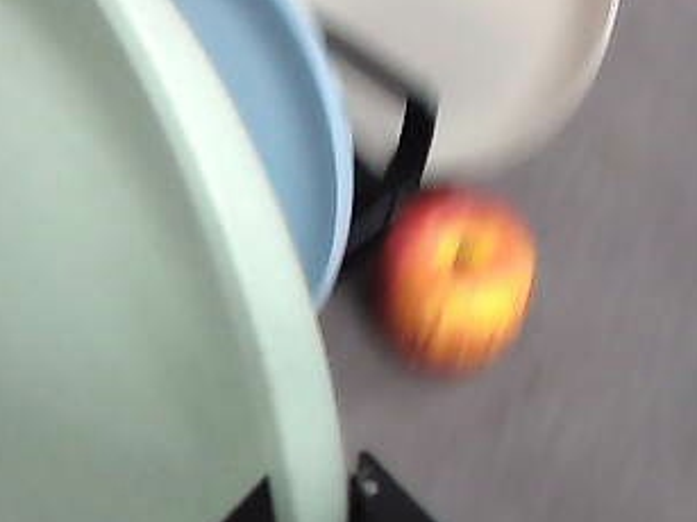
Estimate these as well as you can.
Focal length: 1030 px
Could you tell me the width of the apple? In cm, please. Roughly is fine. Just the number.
6
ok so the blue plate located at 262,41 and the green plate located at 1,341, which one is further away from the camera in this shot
blue plate
